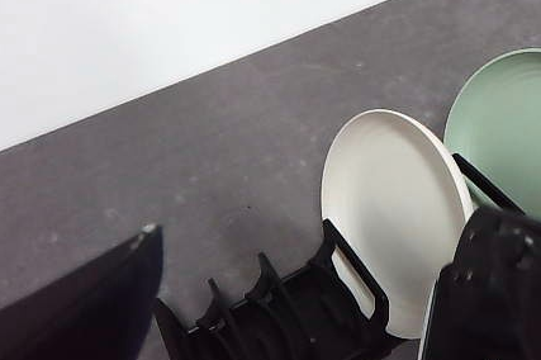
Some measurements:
Lateral offset, tool tip to the cream-white plate at 390,203? right 5.7 cm
How deep is the cream-white plate at 390,203 relative to the fingertips, in the gripper's pointing direction? 36.3 cm
